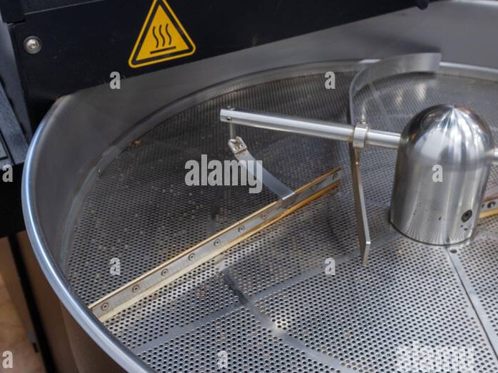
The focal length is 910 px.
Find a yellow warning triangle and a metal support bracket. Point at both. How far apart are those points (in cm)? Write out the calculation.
Yellow warning triangle: at (160, 36), depth ~ 125.6 cm
Metal support bracket: at (359, 190), depth ~ 115.2 cm
Difference across the image ~ 33.4 cm
Depth difference = 125.6 - 115.2 = 10.4 cm
Total distance = sqrt(difference across the image**2 + depth difference**2) = sqrt(33.4**2 + 10.4**2) = 35.0 cm
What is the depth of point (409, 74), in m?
1.511
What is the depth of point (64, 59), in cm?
120.3
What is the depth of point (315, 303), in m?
1.090
